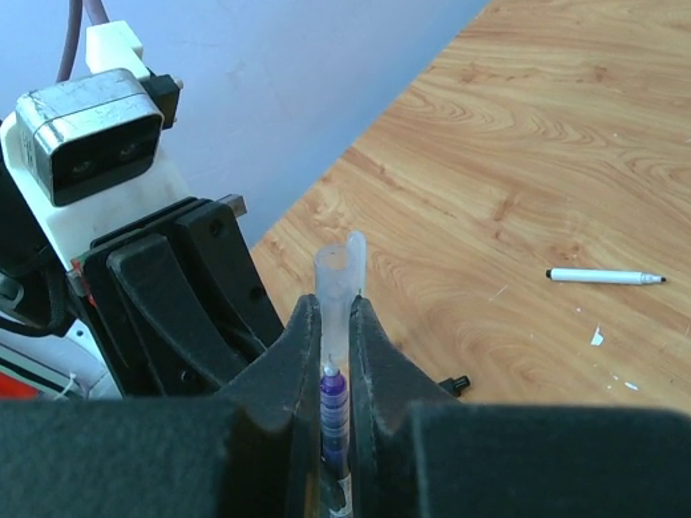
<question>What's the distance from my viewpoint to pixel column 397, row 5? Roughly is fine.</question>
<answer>76 cm</answer>
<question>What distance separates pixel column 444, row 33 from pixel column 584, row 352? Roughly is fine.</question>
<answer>61 cm</answer>
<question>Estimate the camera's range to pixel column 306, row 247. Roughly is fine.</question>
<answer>67 cm</answer>
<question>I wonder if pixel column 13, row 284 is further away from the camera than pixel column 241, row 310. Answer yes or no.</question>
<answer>Yes</answer>
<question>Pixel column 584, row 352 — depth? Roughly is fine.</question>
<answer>37 cm</answer>
